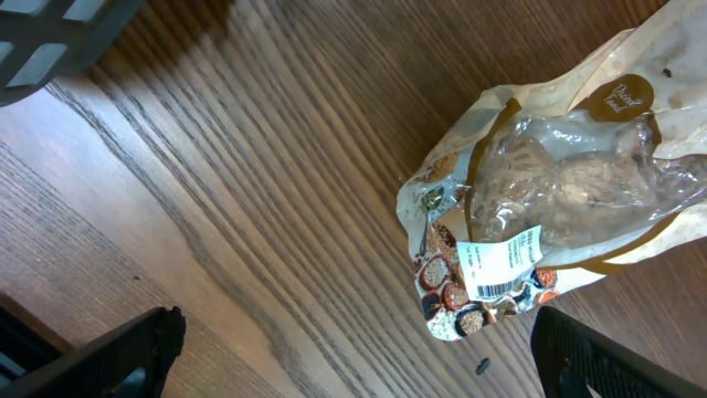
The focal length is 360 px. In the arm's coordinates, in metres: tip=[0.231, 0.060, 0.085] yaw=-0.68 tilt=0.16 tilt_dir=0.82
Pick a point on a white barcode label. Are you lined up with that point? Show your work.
White barcode label: pixel (497, 263)
Spot straight below the gripper: (351, 208)
Offset right in the image ≈ 0.071 m
Offset up in the image ≈ -0.019 m
Image right, in the arm's axes = (cos(yaw), sin(yaw)) = (cos(-0.68), sin(-0.68)) = (0.778, -0.629)
Image up, in the arm's axes = (-sin(yaw), cos(yaw)) = (0.629, 0.778)
Move = offset right × image right + offset up × image up = 0.071 × (0.778, -0.629) + (-0.019) × (0.629, 0.778) = (0.043, -0.059) m
New position = tip + move = (0.231, 0.060) + (0.043, -0.059) = (0.274, 0.001) m
Distance to move = √(0.043² + (-0.059)²) = 0.073 m
Lined up (within 0.02 m)? 0.073 ≥ 0.02, so no
